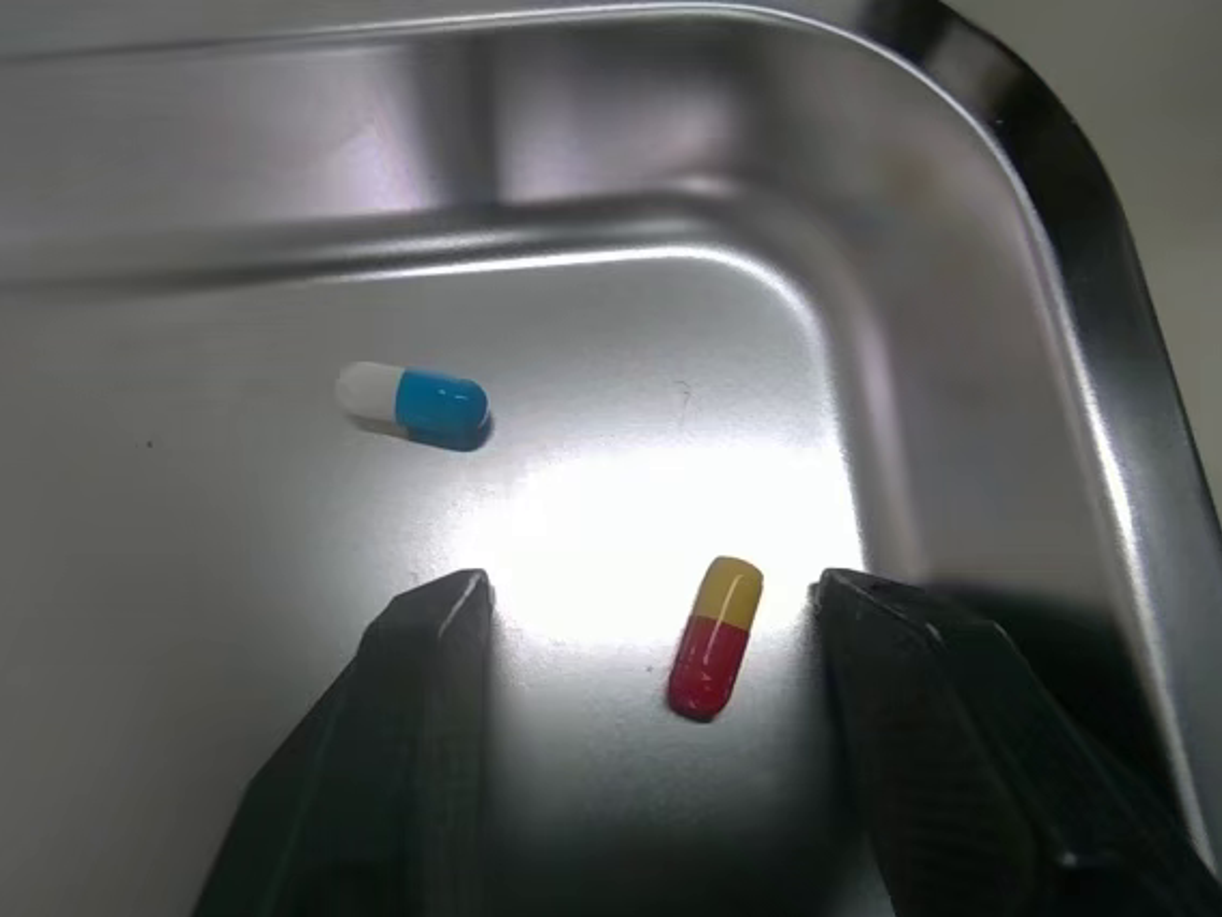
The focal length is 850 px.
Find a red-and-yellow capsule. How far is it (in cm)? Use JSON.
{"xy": [715, 633], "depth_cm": 10.0}
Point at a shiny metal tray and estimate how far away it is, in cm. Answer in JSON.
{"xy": [1098, 388], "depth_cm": 8.7}
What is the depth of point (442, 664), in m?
0.088
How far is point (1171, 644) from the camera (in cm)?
8.0
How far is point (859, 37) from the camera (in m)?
0.097
